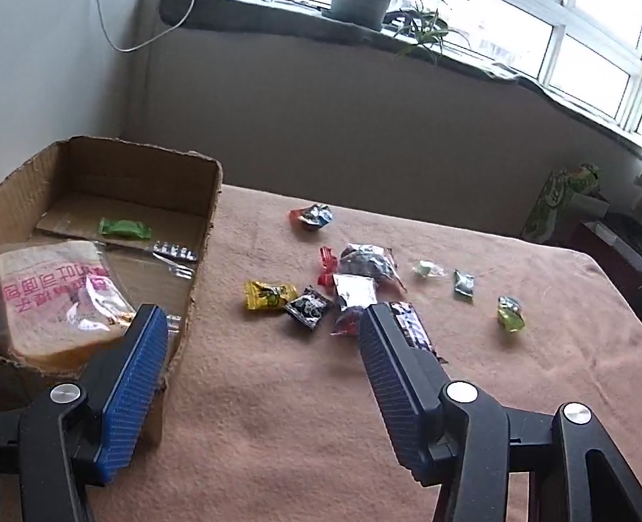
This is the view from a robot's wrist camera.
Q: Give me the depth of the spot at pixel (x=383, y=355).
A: Roughly 97 millimetres from the viewpoint.
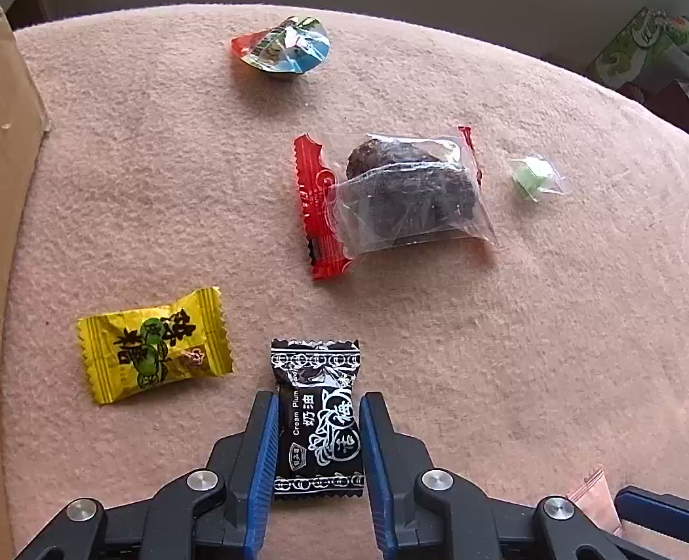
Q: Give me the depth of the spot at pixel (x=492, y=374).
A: Roughly 147 millimetres from the viewpoint.
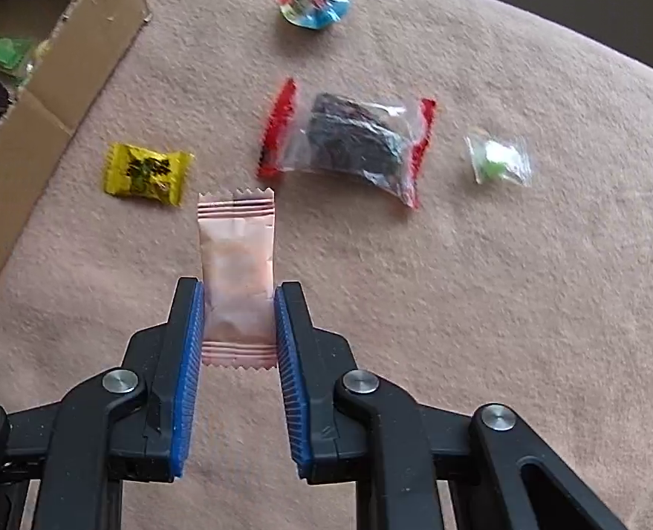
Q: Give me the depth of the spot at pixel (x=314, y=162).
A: Roughly 211 millimetres from the viewpoint.
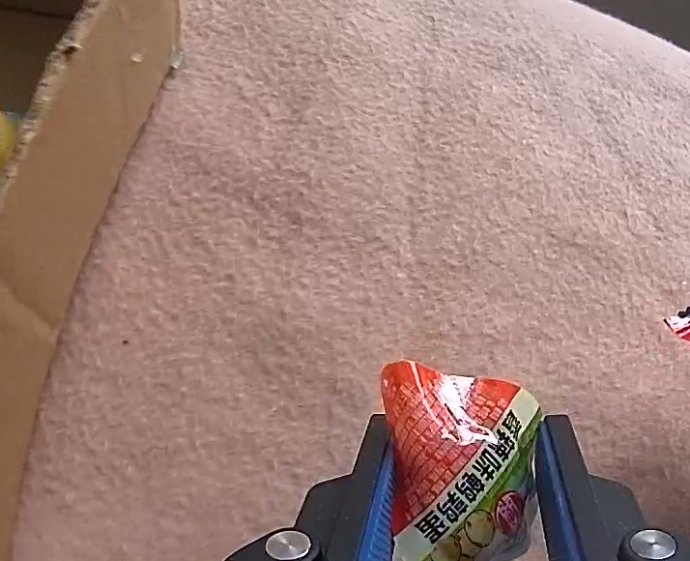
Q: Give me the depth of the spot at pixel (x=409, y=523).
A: Roughly 103 millimetres from the viewpoint.
